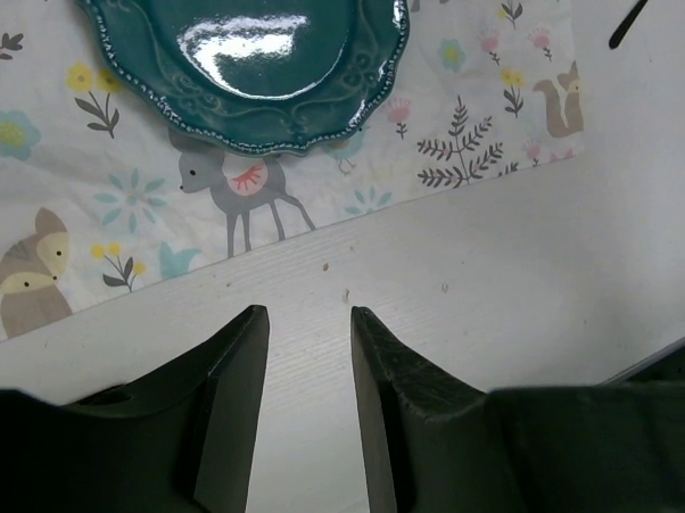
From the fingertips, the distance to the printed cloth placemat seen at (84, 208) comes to 18 centimetres.
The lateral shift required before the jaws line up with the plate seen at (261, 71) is 3 centimetres left.
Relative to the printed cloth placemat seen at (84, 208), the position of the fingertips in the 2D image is lower.
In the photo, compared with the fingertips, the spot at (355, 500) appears lower.
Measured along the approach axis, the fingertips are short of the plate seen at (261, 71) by 19 centimetres.
